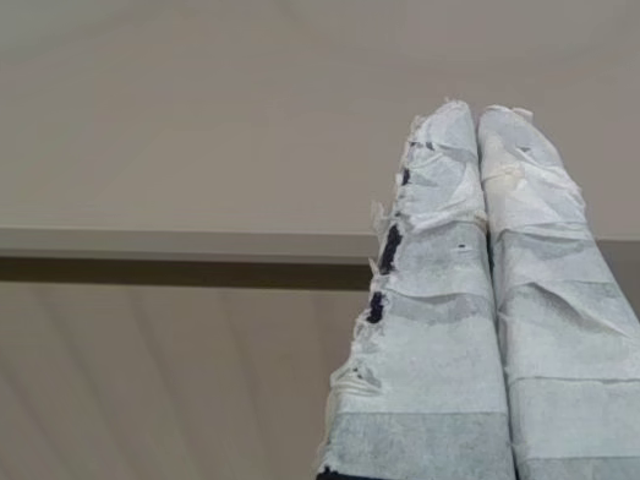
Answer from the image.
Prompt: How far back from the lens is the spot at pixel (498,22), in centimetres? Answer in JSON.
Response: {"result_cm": 40.9}

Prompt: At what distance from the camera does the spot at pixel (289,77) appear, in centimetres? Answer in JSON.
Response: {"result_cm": 38.8}

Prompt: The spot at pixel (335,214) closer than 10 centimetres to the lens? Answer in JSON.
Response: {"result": false}

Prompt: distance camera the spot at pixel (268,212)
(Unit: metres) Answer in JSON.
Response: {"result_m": 0.325}

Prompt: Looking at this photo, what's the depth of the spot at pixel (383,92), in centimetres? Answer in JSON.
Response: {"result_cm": 37.5}

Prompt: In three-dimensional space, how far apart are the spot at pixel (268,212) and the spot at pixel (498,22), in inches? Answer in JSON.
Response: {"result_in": 7.0}

